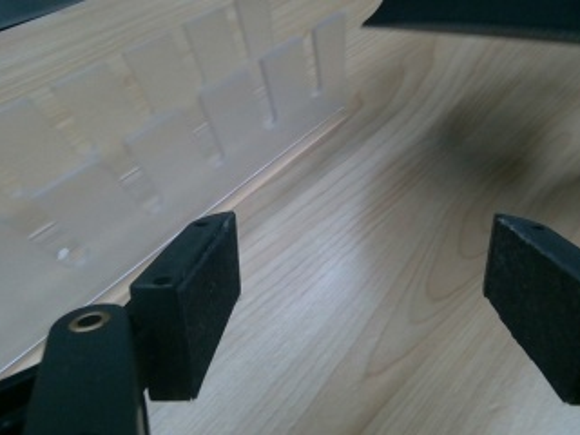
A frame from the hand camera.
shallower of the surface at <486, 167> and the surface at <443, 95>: surface at <486, 167>
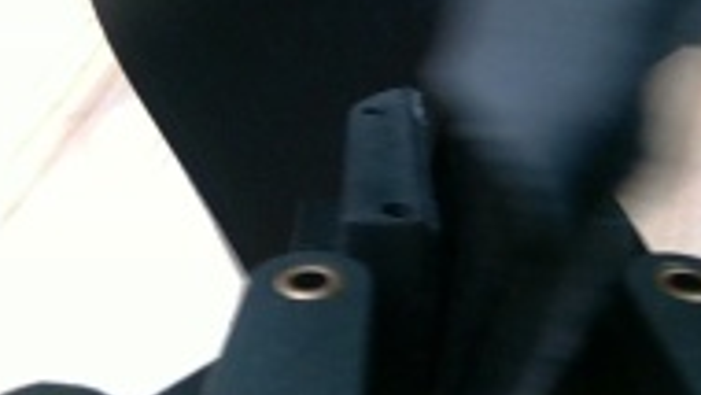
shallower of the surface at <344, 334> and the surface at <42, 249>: surface at <344, 334>
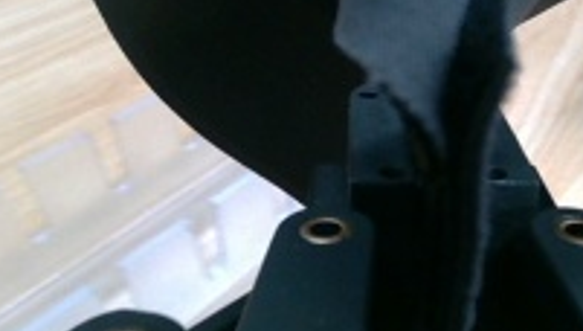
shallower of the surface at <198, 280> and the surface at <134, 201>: surface at <198, 280>
